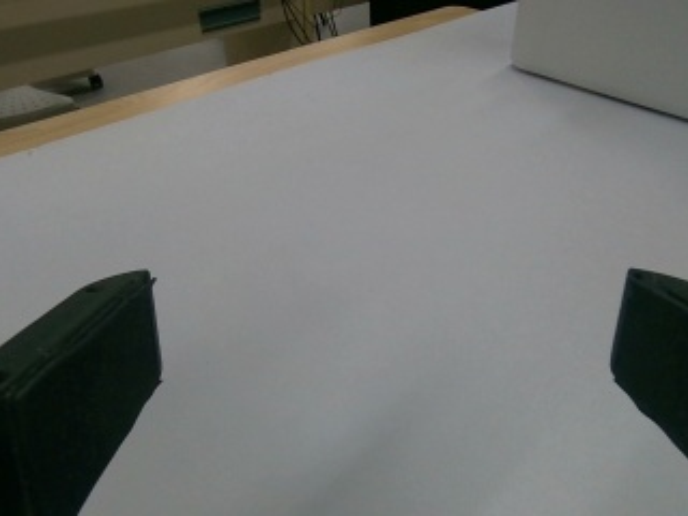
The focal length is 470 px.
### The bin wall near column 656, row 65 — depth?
35.0 cm from the camera.

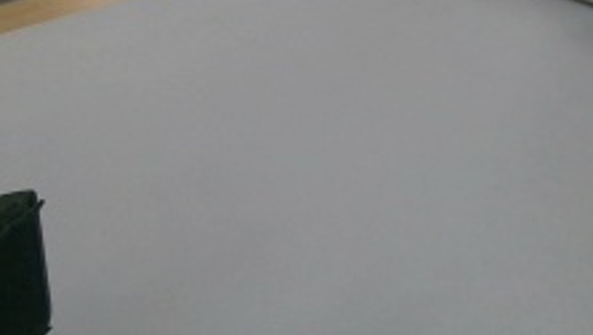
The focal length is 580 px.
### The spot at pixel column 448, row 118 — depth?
30.4 cm from the camera.

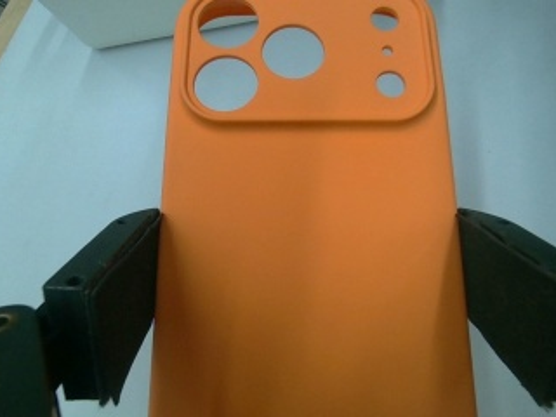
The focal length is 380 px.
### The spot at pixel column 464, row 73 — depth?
21.1 cm from the camera.

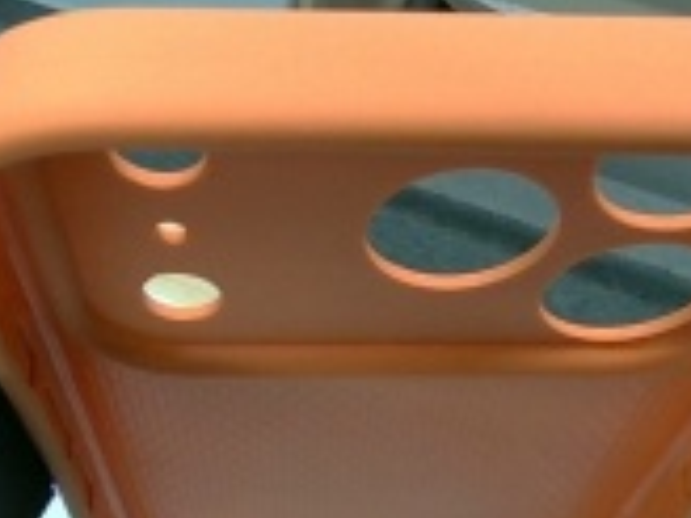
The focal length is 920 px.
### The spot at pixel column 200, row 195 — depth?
6.8 cm from the camera.

